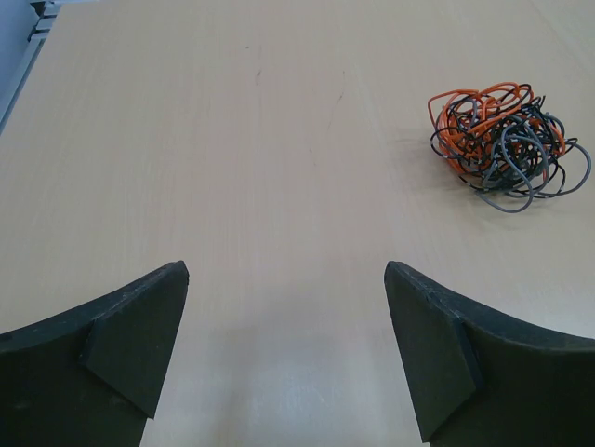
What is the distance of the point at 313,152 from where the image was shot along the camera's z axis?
27.2cm

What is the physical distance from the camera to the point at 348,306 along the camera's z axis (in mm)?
212

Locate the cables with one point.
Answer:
[506,143]

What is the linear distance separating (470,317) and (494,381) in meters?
0.020

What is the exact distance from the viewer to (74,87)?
326 millimetres

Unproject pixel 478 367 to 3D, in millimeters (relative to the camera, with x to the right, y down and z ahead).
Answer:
(37, 29, 75)

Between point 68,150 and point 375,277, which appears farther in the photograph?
point 68,150

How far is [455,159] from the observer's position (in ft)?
0.844

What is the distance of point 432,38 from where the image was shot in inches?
13.20

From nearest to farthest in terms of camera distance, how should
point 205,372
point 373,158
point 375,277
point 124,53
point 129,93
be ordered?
point 205,372
point 375,277
point 373,158
point 129,93
point 124,53

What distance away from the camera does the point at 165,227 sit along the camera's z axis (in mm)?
245

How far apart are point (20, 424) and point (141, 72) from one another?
334mm

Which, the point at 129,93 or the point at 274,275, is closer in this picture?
the point at 274,275

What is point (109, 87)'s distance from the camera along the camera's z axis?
32.3cm

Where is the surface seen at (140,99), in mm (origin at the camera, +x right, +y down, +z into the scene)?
(-138, -112, 312)

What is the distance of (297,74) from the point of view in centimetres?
31.9

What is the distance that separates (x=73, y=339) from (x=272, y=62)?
12.05 inches

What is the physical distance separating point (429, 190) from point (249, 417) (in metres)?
0.180
